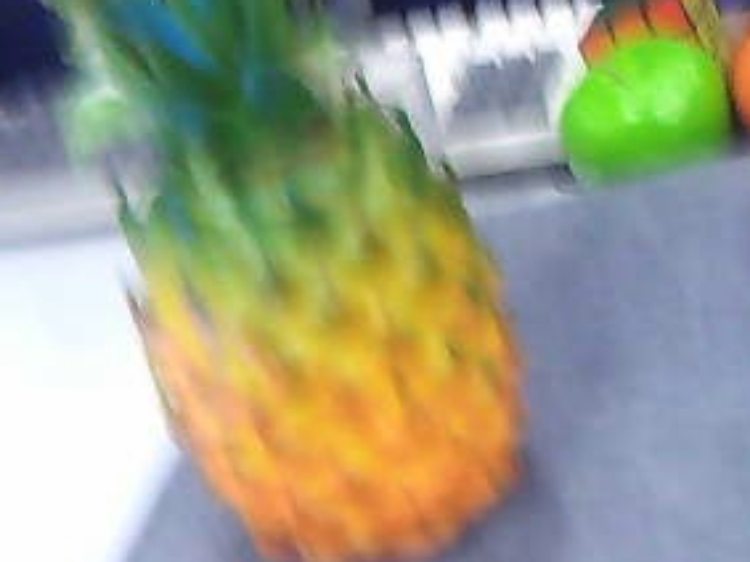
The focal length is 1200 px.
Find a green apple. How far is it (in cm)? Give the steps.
Pixel: (650, 110)
Endpoints: (561, 126), (723, 85)
Size in the image = √((723 − 561)² + (126 − 85)²) = 167 px
True size ≈ 7.4 cm
Distance from the camera = focal length × true size / size in the image = 1200 × 7.4 / 167 = 53.2 cm
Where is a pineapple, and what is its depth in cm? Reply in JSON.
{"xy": [319, 311], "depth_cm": 30.0}
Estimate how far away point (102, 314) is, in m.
0.59
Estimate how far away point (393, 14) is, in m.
0.76
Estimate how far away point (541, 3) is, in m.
0.73
